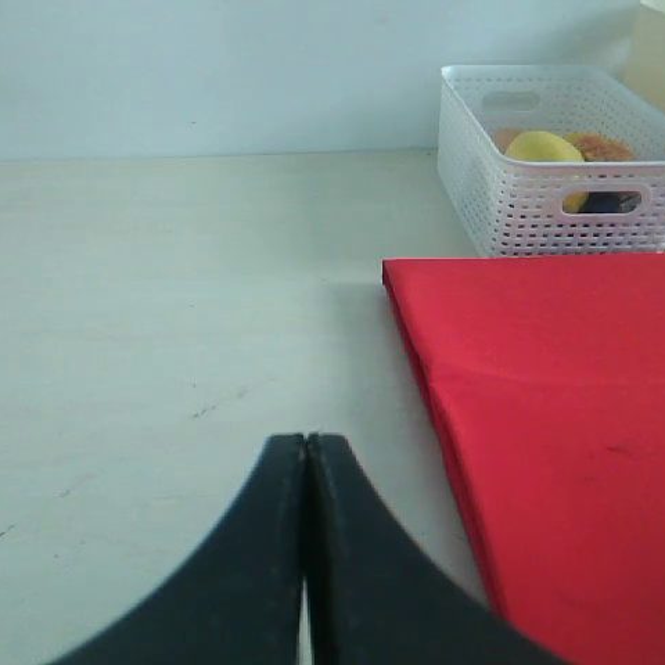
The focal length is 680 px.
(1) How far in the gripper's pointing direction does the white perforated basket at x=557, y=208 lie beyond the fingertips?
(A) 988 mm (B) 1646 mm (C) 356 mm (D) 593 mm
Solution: (C)
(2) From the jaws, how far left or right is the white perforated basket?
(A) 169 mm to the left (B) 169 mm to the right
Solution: (B)
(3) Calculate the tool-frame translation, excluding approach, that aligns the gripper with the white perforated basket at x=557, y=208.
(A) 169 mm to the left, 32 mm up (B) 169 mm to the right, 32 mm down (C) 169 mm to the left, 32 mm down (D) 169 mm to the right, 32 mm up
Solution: (B)
